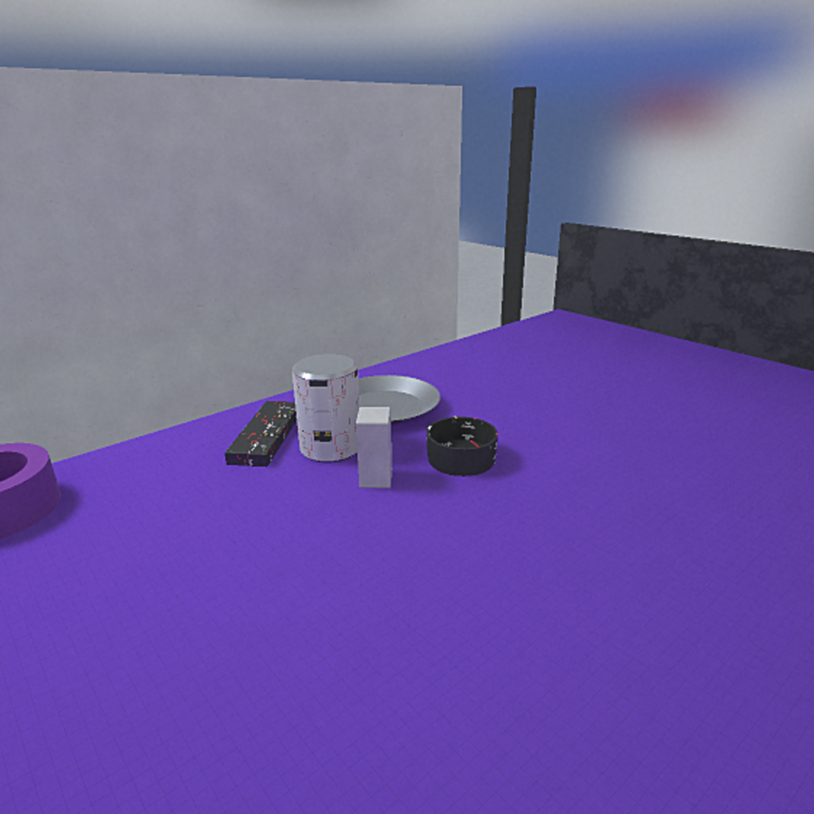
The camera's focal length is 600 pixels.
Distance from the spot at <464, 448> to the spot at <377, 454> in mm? 97 mm.
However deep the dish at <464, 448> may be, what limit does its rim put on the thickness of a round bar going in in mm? 76 mm.
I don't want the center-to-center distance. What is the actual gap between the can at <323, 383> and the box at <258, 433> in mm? 26 mm.
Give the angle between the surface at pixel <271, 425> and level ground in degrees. 0°.
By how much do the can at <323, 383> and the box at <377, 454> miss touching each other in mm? 28 mm.
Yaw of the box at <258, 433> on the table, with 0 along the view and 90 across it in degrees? 7°.
